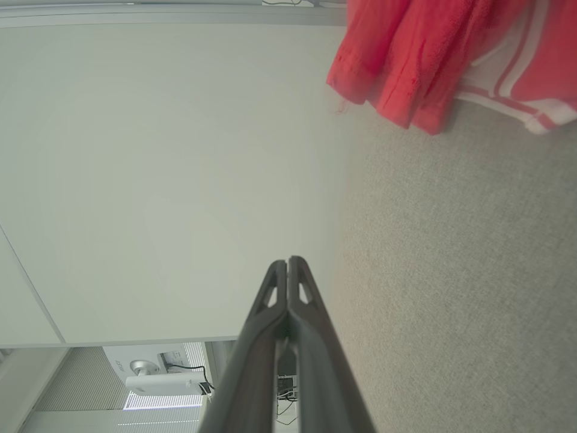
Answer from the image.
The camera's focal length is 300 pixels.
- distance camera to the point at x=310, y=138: 30.3in
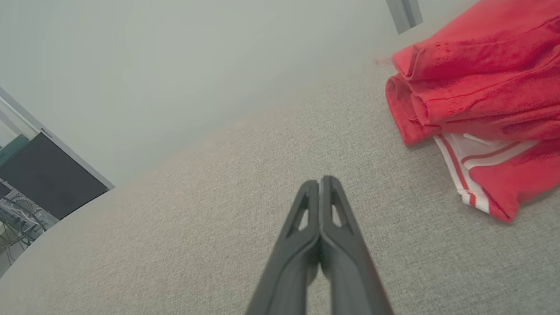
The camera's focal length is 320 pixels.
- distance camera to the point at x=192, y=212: 14.4in
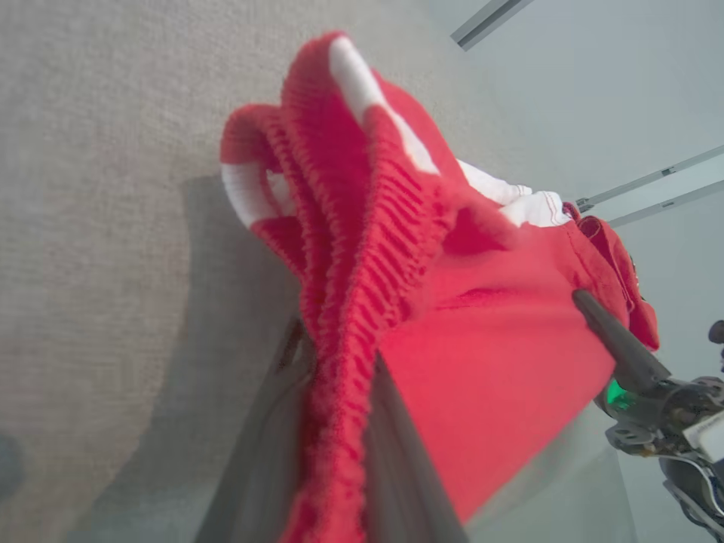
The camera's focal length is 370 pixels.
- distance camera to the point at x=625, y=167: 50.2in
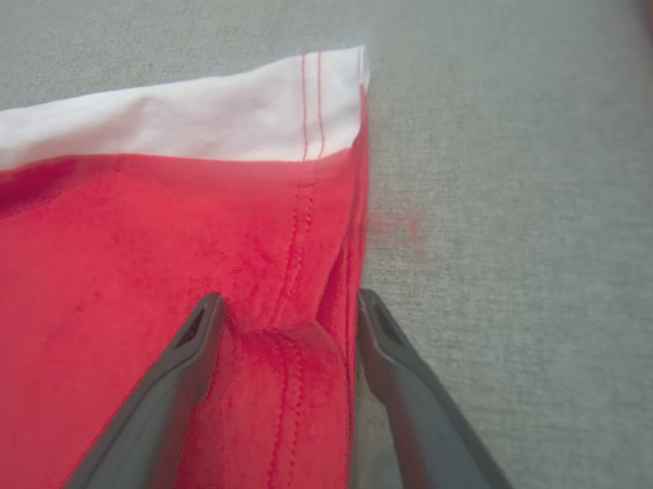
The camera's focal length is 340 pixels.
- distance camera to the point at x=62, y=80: 7.0in
